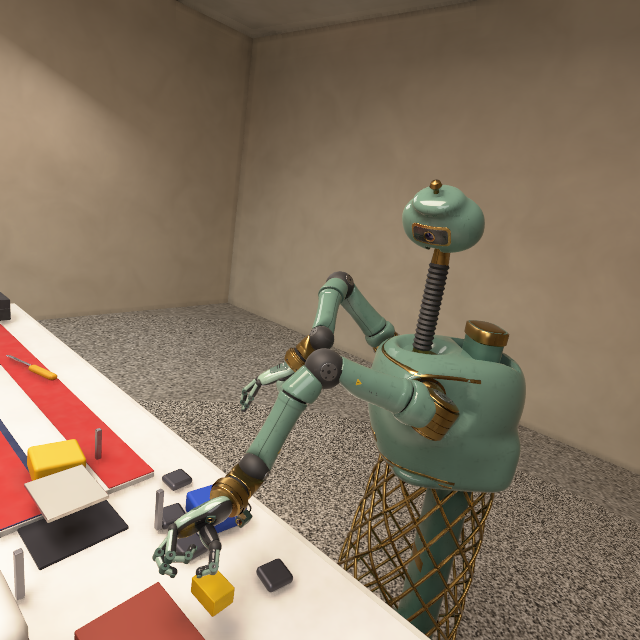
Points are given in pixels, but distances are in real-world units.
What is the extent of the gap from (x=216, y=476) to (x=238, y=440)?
1.542 m

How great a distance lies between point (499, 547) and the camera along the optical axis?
203.8 cm

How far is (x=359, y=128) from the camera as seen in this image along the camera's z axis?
402.6 centimetres

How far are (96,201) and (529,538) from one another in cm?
424.5

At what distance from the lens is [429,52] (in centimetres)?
352.1

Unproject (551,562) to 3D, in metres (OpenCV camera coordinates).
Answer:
(1.053, 1.103, 1.994)

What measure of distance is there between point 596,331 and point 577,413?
598 millimetres

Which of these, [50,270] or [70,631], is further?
[50,270]

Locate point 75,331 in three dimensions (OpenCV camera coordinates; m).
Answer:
(-2.150, 0.101, 3.855)

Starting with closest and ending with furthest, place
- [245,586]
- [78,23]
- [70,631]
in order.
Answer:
[70,631] → [245,586] → [78,23]

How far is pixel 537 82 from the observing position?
3041mm

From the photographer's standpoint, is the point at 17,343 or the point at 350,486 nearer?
the point at 17,343

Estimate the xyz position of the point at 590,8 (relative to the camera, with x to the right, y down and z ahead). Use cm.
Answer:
(172.9, -199.1, 280.2)

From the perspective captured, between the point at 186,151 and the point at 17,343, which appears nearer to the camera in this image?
the point at 17,343

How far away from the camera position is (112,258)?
4331mm

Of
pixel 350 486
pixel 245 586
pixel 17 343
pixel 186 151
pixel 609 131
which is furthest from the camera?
pixel 186 151

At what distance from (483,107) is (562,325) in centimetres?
171.7

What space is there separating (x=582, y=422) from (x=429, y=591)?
2509 millimetres

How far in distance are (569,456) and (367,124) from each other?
314.0cm

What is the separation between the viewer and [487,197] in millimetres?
3343

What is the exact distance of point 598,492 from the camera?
2.612 meters

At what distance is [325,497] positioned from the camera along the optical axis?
7.209ft

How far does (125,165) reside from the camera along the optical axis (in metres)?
4.174
